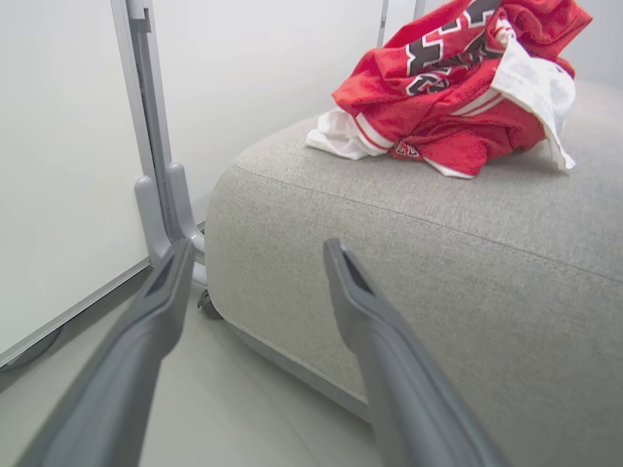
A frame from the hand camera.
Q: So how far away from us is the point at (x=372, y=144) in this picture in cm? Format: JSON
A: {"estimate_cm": 34.7}
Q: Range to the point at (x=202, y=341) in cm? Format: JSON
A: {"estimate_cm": 59.3}
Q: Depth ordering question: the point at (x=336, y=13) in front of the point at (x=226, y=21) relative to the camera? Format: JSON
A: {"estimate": false}
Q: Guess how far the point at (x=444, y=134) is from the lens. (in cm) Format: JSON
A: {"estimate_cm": 32.9}
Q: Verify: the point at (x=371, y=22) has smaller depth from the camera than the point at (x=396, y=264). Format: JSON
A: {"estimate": false}
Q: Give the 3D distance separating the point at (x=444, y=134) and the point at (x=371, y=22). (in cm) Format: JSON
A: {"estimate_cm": 110.8}
